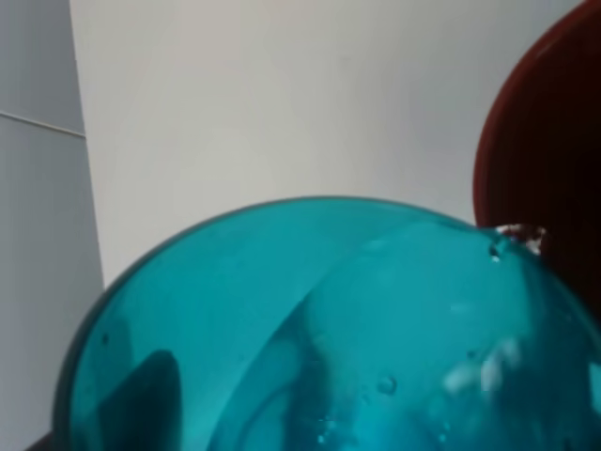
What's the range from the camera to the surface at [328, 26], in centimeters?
approximately 30.7 cm
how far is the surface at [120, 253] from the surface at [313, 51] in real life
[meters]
approximately 0.210 m
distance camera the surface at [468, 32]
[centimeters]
approximately 24.7 cm
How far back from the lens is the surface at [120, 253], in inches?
approximately 16.5 in
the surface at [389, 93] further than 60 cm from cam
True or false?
false
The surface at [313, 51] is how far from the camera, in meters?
approximately 0.312 m
